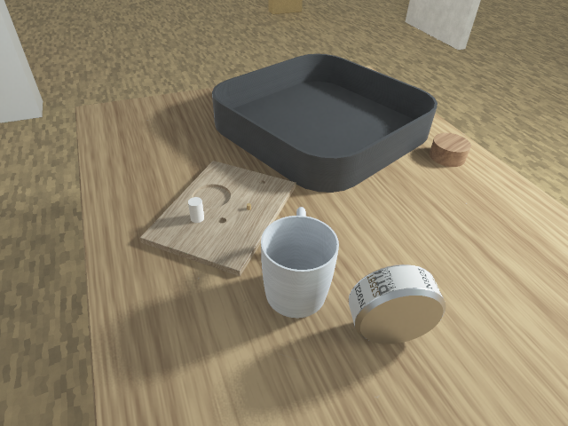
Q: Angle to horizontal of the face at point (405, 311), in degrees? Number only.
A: 90
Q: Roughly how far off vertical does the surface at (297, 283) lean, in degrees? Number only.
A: 1
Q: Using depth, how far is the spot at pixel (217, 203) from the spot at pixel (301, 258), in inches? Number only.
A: 6.1
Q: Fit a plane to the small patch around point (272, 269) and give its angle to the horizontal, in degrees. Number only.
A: 90
